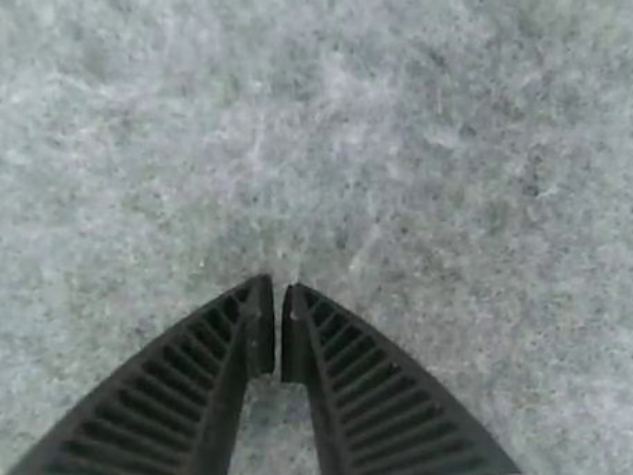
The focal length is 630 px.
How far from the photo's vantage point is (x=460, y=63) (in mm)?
131

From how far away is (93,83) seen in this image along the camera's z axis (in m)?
0.120

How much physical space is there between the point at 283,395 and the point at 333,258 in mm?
29

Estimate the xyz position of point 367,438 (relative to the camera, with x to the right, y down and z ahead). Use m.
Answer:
(0.007, 0.028, 0.090)

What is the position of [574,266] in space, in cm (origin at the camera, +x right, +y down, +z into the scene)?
(5.6, 0.6, 13.9)

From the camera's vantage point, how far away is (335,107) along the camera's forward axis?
0.418 ft

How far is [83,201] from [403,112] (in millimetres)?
67

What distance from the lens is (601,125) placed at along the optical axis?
137 mm

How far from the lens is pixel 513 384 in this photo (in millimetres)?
140

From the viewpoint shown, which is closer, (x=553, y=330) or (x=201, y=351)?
(x=201, y=351)

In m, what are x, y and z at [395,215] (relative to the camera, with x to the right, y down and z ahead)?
(0.017, -0.005, 0.132)

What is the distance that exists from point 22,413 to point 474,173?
102 mm

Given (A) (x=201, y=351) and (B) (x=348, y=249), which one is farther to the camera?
(B) (x=348, y=249)

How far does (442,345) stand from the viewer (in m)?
0.136

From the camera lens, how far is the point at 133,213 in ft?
0.404

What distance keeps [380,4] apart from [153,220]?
0.064 meters

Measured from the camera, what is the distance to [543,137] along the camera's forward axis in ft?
0.444

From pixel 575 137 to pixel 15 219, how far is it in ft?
0.382

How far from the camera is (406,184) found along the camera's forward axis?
132 mm

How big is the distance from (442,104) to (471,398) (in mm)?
63

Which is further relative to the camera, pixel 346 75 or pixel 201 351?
pixel 346 75
